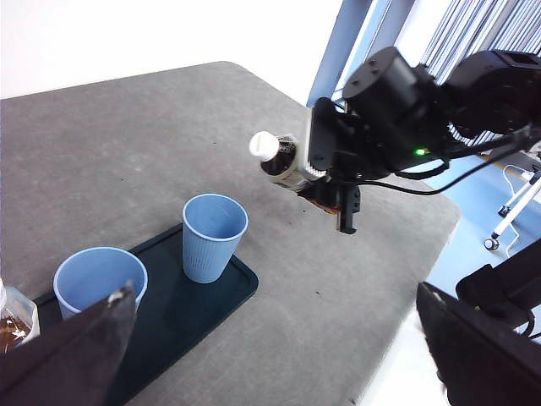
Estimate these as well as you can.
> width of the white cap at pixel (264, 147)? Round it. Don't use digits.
Three centimetres
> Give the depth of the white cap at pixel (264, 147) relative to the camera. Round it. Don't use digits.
Thirty-seven centimetres
